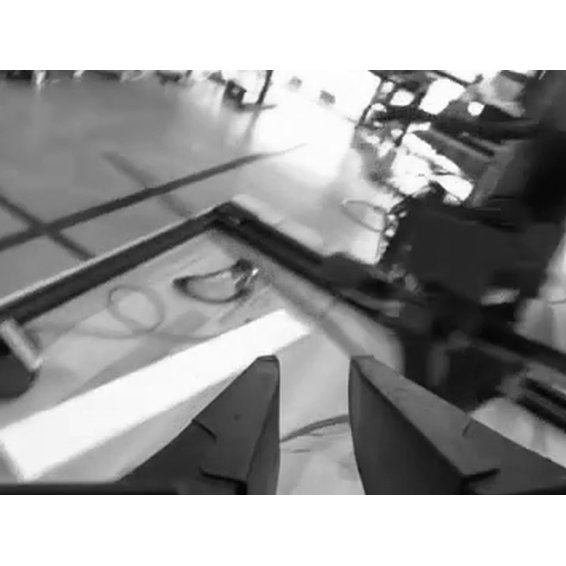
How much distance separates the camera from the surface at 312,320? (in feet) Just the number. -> 2.4
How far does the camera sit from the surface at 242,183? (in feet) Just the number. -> 10.8
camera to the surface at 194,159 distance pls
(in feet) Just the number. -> 11.0
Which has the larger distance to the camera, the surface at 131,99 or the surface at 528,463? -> surface at 131,99
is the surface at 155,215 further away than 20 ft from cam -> nope
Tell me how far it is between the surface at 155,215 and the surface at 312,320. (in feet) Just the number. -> 6.5
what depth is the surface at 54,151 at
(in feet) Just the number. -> 8.9
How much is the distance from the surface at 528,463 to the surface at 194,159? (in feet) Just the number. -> 11.3
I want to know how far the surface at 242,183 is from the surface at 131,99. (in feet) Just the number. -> 4.2
